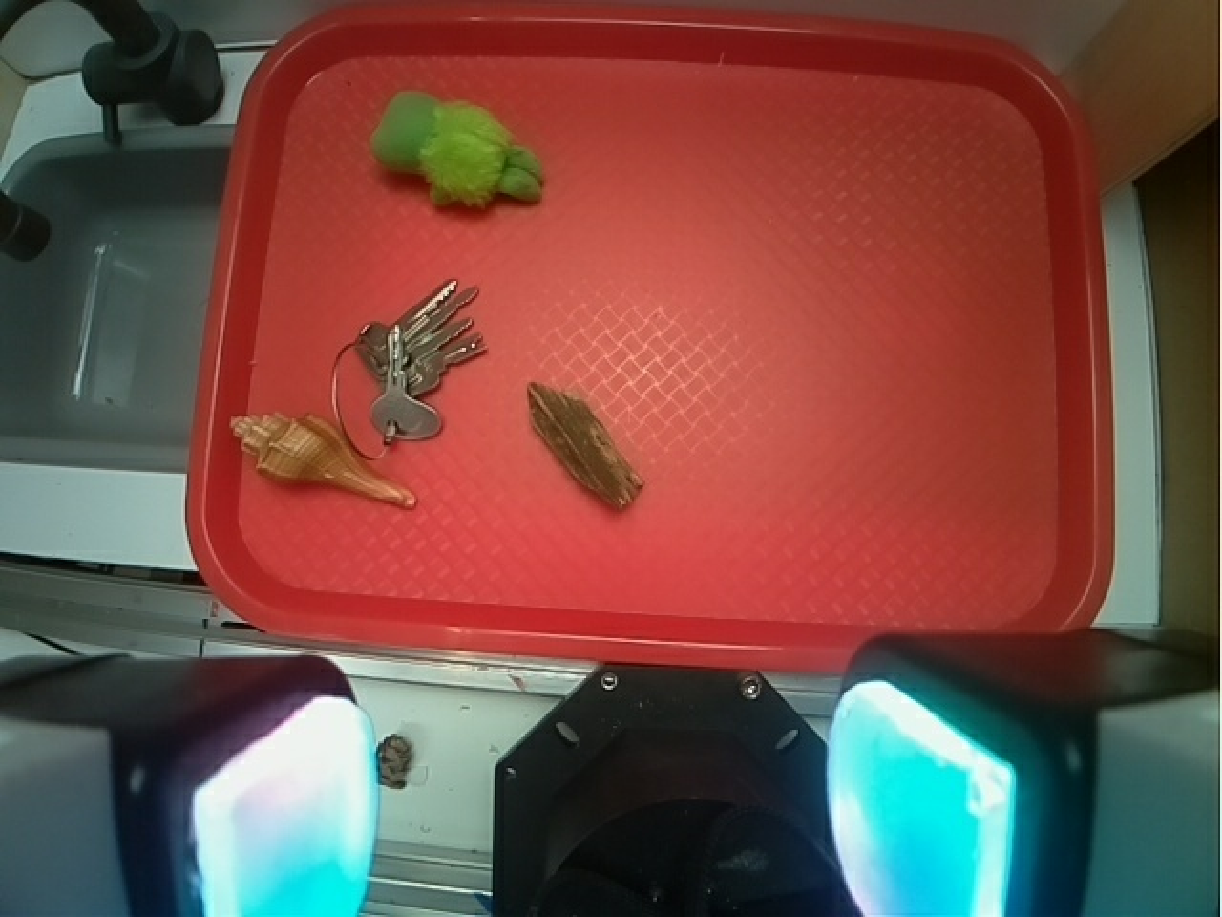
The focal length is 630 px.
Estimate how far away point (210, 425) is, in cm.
28.4
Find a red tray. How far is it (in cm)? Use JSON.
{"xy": [860, 287], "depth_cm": 29.3}
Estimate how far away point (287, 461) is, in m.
0.27
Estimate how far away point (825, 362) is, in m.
0.29
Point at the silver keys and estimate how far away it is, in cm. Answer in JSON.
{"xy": [411, 356], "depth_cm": 29.2}
